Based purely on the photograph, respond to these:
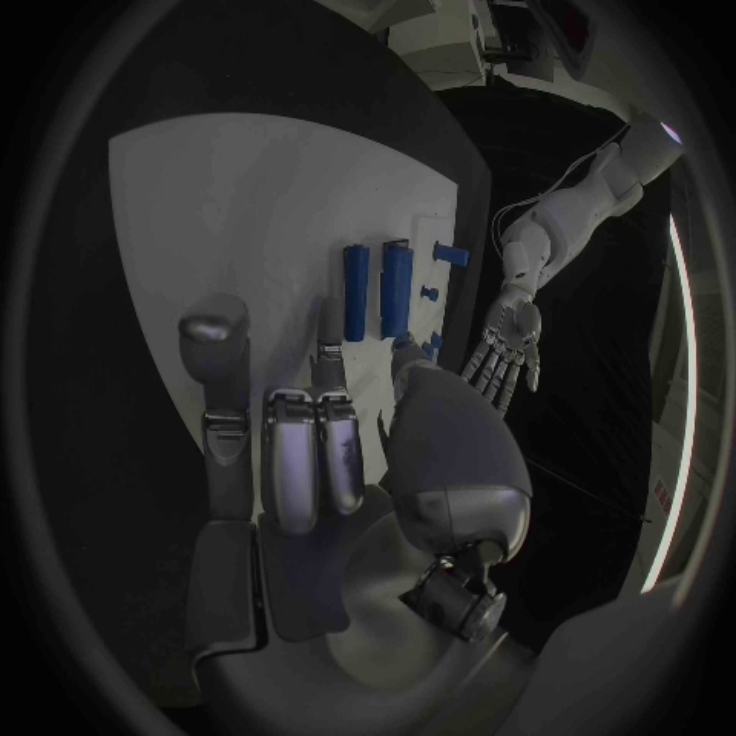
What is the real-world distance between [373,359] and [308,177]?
0.146 metres

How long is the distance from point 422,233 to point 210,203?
211 mm

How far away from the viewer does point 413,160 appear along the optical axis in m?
0.172

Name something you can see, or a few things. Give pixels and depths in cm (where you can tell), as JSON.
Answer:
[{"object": "white task board", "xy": [232, 216], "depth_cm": 7.7}, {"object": "black table", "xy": [508, 152]}]

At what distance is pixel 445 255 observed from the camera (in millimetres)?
234

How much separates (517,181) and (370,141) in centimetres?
119.5

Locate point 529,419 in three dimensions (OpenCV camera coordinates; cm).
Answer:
(71.4, 17.7, 70.5)

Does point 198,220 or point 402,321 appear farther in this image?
point 402,321

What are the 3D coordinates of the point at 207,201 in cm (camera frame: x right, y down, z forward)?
(-7.0, -6.0, 6.5)

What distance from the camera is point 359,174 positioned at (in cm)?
12.8

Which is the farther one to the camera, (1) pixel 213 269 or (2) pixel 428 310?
(2) pixel 428 310

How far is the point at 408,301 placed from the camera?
171 mm

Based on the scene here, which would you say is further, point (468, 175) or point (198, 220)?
point (468, 175)

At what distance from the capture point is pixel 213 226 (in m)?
0.071

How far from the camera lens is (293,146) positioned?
0.284 feet

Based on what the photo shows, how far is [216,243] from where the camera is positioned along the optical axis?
0.075 metres

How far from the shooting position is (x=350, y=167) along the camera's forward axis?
120 mm

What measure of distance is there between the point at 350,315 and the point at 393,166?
0.401 ft
